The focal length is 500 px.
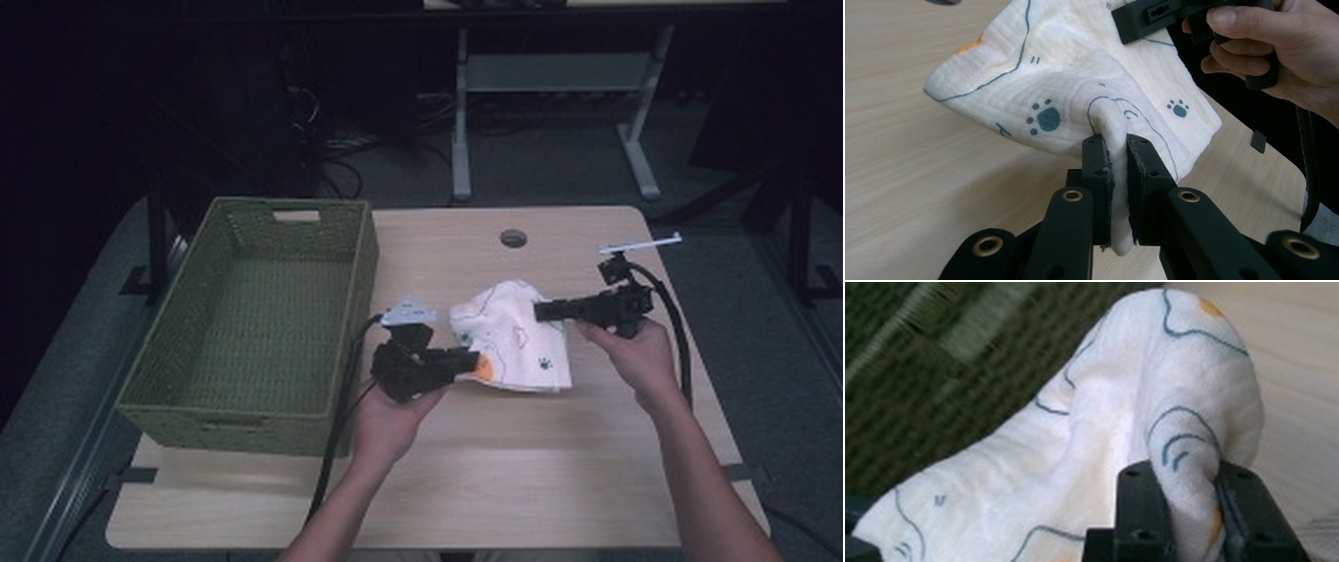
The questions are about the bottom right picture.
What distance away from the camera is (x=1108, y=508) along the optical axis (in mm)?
130

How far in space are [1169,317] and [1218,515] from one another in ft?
0.229

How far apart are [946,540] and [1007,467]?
1.20 inches

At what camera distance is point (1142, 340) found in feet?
0.482

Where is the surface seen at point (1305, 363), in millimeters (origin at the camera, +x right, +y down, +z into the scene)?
(111, -31, 255)

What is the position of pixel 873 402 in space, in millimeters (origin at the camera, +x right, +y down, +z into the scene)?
(-131, -11, 314)

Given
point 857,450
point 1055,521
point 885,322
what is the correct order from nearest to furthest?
point 1055,521
point 857,450
point 885,322

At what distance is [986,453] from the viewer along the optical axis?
0.170 meters

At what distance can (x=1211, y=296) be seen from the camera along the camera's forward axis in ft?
1.097

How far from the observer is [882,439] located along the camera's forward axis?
0.325m

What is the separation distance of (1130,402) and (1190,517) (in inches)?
2.63

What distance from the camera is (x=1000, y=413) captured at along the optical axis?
35.4cm

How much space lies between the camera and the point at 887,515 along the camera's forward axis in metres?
0.168

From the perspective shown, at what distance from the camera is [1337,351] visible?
0.246 metres

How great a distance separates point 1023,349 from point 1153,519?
0.918 feet

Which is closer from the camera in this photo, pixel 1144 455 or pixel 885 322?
pixel 1144 455

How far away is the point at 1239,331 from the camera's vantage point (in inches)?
11.76

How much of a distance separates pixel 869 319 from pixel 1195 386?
19.58 inches

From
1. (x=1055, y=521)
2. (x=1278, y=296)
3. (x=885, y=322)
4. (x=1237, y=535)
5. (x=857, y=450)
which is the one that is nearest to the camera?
(x=1237, y=535)

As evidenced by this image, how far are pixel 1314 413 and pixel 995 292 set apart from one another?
0.673 feet

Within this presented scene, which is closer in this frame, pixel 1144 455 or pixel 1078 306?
pixel 1144 455

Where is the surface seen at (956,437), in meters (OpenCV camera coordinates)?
(-0.090, 0.011, 0.346)
